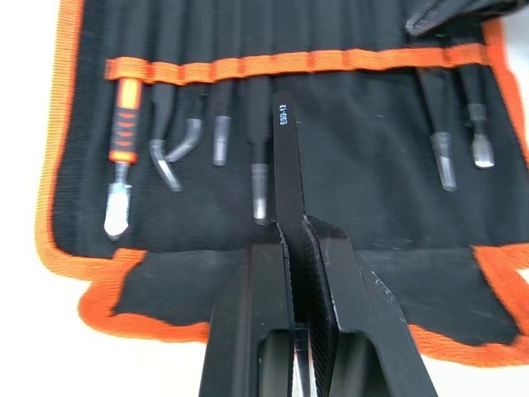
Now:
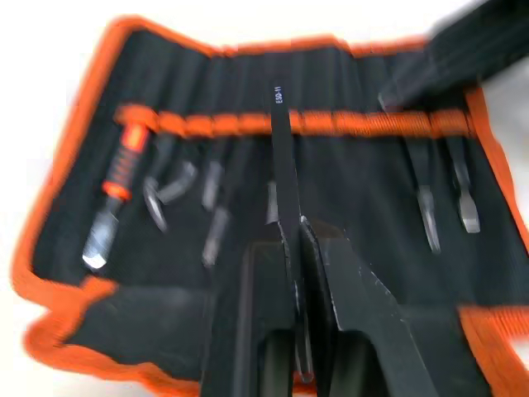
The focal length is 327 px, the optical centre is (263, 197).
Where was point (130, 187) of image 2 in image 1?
[135, 149]
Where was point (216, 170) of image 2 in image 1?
[223, 124]
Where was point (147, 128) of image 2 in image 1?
[142, 83]
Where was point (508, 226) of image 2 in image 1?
[520, 164]
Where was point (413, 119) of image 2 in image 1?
[427, 54]
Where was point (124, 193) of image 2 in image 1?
[131, 158]
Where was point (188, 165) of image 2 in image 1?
[194, 122]
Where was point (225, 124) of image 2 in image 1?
[226, 70]
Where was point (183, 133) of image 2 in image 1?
[182, 83]
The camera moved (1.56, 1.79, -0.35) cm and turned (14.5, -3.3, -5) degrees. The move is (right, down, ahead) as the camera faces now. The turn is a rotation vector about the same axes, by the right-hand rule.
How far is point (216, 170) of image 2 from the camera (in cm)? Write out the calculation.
In image 1: (223, 124)
Lens distortion: small
Without the rotation = (223, 124) rotated by (-14.5, 3.3, 5) degrees = (246, 206)
Parallax in y = 206 - 170 = 36 px
Pixels from centre = 206 - 197 = 9 px
Depth = (focal length * move down - pixels from centre * move ahead) / parallax = (327 * 1.79 - 9 * (-0.35)) / 36 = (585.33 - (-3.15)) / 36 = 588.48 / 36 = 16.3 cm
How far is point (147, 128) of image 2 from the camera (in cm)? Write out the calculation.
In image 1: (142, 83)
Lens distortion: small
Without the rotation = (142, 83) rotated by (-14.5, 3.3, 5) degrees = (175, 163)
Parallax in y = 163 - 128 = 35 px
Pixels from centre = 163 - 197 = -34 px
Depth = (focal length * move down - pixels from centre * move ahead) / parallax = (327 * 1.79 - (-34) * (-0.35)) / 35 = (585.33 - 11.9) / 35 = 573.43 / 35 = 16.4 cm
